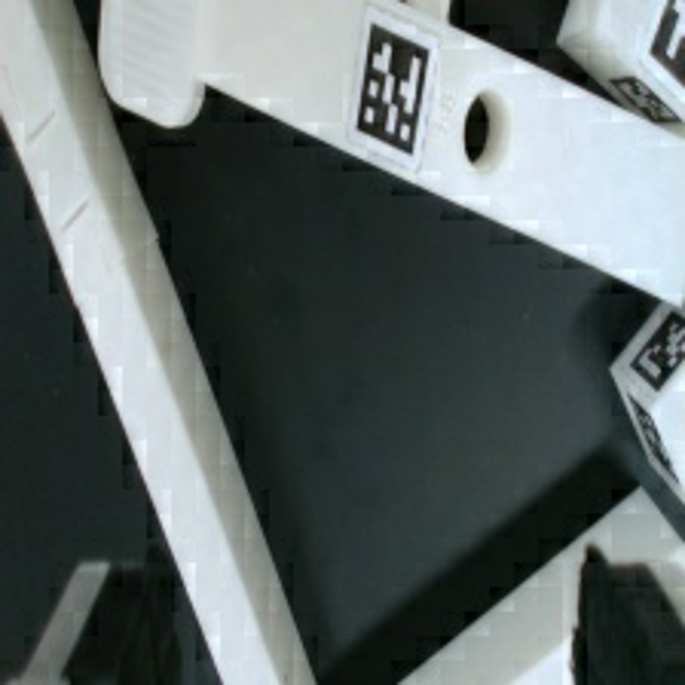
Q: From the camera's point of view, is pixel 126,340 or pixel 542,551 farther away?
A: pixel 542,551
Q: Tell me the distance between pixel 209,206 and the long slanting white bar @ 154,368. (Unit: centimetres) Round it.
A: 5
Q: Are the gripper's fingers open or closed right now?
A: The gripper is open, with its fingers spread wide apart.
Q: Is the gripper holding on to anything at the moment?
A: No, nothing between its fingers
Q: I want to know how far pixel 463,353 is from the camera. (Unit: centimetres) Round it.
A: 20
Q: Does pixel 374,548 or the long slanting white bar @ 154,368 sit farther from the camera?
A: pixel 374,548
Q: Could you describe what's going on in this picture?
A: Several pale, off-white parts lie on a dark surface, some of them long and flat like bars or boards. One has a round hole and a square black-and-white printed marker, and smaller white pieces on the right carry similar markers. Blurry dark gripper fingers show at the bottom corners.
